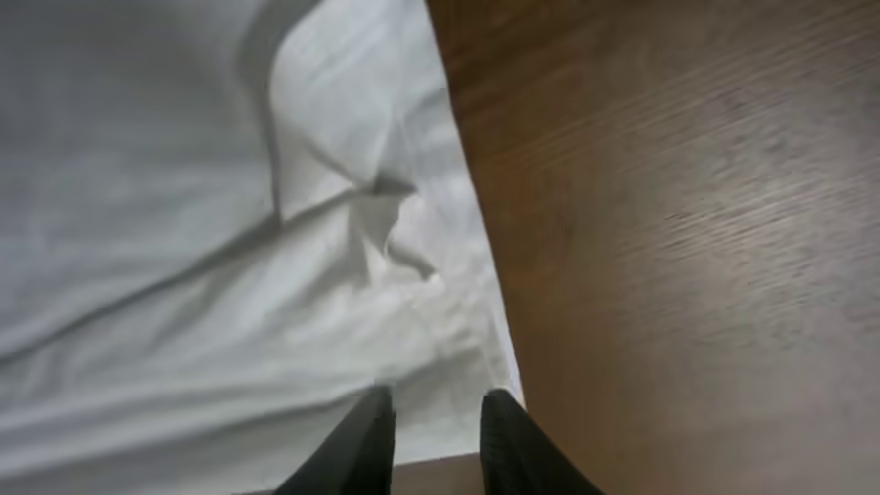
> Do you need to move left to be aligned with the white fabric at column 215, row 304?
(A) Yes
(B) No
A
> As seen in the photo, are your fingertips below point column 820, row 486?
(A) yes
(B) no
B
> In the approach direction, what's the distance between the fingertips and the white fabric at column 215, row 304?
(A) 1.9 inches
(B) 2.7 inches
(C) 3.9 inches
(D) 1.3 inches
C
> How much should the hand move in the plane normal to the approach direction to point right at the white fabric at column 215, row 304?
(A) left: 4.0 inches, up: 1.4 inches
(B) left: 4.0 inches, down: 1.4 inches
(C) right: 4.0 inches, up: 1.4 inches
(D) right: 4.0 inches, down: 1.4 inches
B
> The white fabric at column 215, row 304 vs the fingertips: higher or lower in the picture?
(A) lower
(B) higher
B
